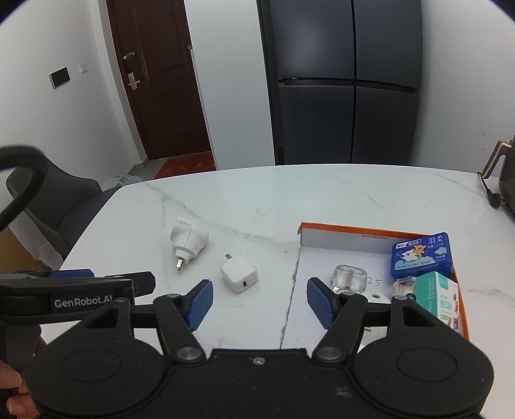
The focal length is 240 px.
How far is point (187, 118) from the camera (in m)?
2.032
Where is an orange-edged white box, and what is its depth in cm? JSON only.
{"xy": [341, 240], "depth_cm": 33.9}
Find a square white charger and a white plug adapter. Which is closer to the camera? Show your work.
Square white charger: at (239, 273), depth ≈ 31.6 cm
White plug adapter: at (188, 240), depth ≈ 35.2 cm
Compare the depths: 31.6 < 35.2
Closer to the camera: square white charger
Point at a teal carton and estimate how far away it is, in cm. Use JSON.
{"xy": [439, 298], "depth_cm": 19.5}
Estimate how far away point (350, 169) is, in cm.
52.6
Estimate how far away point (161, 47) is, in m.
1.547
